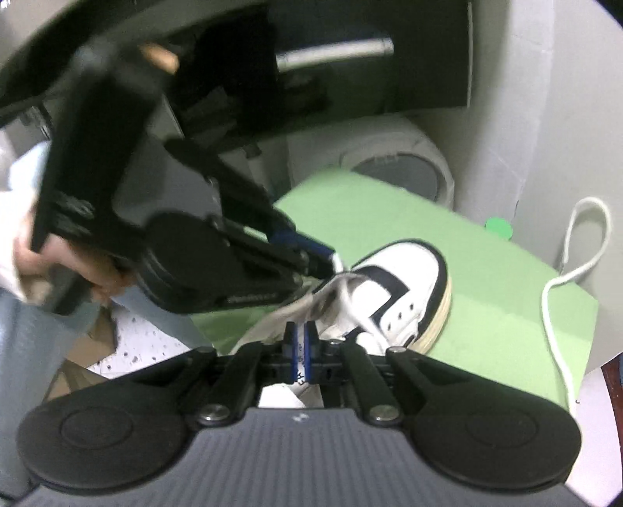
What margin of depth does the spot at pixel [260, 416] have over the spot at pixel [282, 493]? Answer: approximately 0.9 inches
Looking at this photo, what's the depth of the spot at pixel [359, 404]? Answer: approximately 2.4 inches
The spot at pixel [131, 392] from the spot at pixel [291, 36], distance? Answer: approximately 17.5 inches
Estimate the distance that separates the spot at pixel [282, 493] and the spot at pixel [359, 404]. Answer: approximately 1.2 inches
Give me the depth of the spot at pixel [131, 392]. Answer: approximately 2.3 inches
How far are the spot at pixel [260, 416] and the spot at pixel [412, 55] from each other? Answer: approximately 20.5 inches
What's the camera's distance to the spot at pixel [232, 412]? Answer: approximately 2.3 inches
